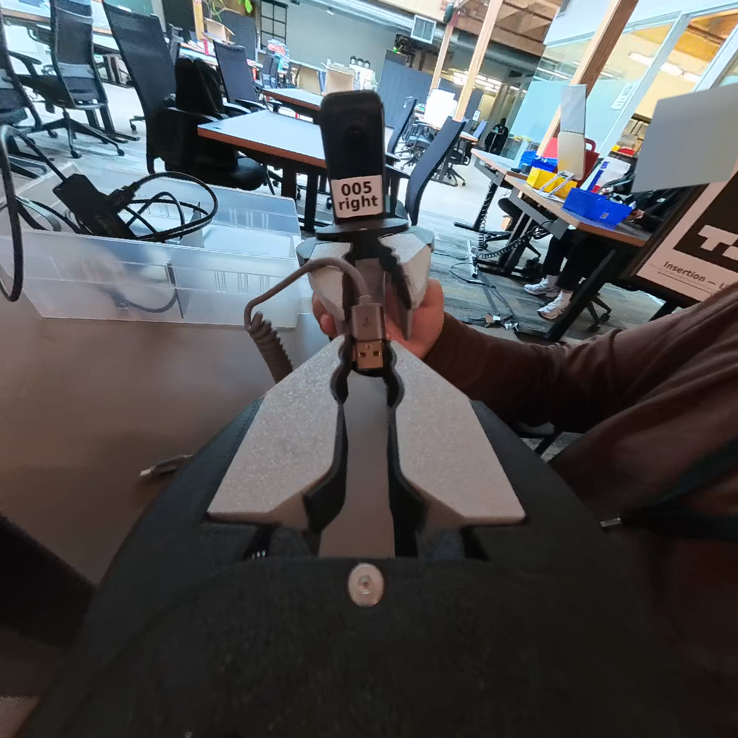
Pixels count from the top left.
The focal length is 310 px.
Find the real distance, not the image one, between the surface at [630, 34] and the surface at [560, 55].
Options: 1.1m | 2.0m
1.1m

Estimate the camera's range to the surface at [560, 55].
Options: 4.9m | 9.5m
4.9m

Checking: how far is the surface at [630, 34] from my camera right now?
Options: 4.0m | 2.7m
4.0m

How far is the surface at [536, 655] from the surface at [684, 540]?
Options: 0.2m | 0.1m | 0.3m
0.3m

